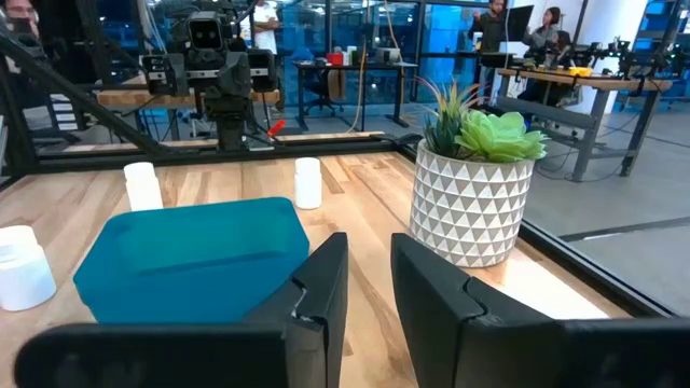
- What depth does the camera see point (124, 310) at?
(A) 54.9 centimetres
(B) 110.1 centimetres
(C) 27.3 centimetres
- C
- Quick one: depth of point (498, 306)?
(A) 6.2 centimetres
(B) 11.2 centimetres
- A
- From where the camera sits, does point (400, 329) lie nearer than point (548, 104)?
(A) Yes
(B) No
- A
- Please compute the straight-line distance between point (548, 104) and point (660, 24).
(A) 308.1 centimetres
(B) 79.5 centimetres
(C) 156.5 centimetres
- C
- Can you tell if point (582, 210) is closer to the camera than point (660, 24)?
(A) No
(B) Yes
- B
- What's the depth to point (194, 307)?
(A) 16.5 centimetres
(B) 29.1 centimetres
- B
